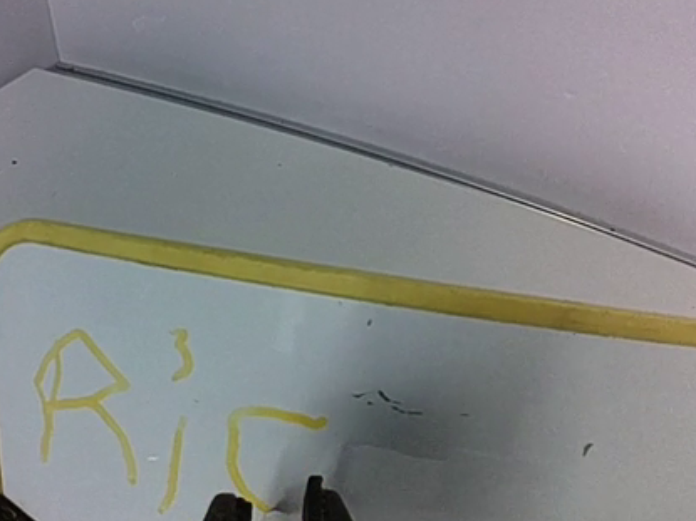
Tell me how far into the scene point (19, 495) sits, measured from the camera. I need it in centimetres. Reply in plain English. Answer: Point (19, 495) has a depth from the camera of 14.8 centimetres.
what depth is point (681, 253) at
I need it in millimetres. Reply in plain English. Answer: Point (681, 253) sits 476 millimetres from the camera.
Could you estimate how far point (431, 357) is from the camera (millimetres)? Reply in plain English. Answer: The camera sees point (431, 357) at a depth of 124 millimetres.
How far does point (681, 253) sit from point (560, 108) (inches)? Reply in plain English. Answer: The actual distance between point (560, 108) and point (681, 253) is close to 7.0 inches.
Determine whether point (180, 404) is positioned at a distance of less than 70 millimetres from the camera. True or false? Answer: False
